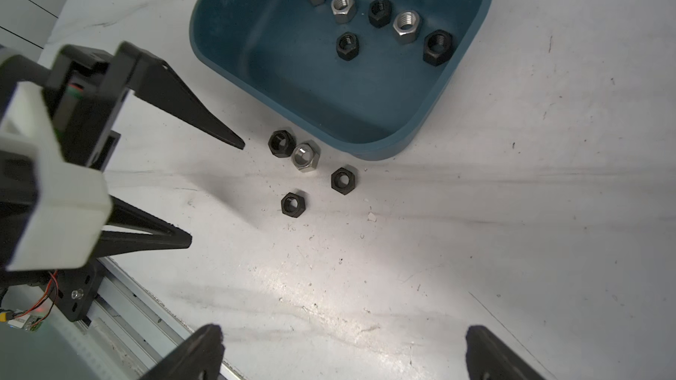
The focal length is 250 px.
Q: What's the left-right and up-down distance between where the gripper is pointing and the silver nut located at (342, 3)? Answer in a sentence.
A: In the wrist camera view, aligning the jaws with the silver nut located at (342, 3) takes a move of 5 millimeters to the left and 139 millimeters up.
Q: Which side would I find the black nut located at (439, 41) on relative to my fingers, left or right? Answer in a sentence.
A: To grasp the black nut located at (439, 41), the jaws have to slide right.
Q: In this camera frame, is the black nut located at (439, 41) above or below where the gripper is pointing, i.e. should it move up or down? Answer in a sentence.
A: Per the wrist feed, pointing the jaws at the black nut located at (439, 41) needs a move up.
Q: gripper cam: up or down to line up with the dark teal storage box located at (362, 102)? Answer in a sentence.
A: For the jaws to point directly at the dark teal storage box, the camera frame direction is up.
Q: The dark teal storage box left of the gripper?
A: Nope
Q: how far do the fingers have to go forward to get to the black nut located at (439, 41)
Answer in a sentence.
A: To be level with the black nut located at (439, 41), the gripper must still advance 204 millimeters.
